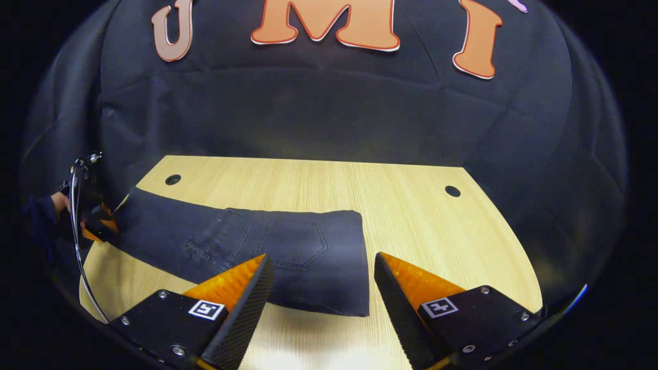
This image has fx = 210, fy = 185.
Prompt: Check whether the worktop at column 407, row 206 lies at a greater depth than the jeans at column 266, row 247. Write 1 for yes and 0 for no.
Response: 1

Prompt: How distant is the jeans at column 266, row 247 from the worktop at column 407, row 206?
Response: 366 millimetres

Prompt: Which has the larger depth value, point column 468, row 73 or point column 208, row 151?
Response: point column 208, row 151

Prompt: Pick the nearer of point column 167, row 235 and point column 204, row 161.
Response: point column 167, row 235

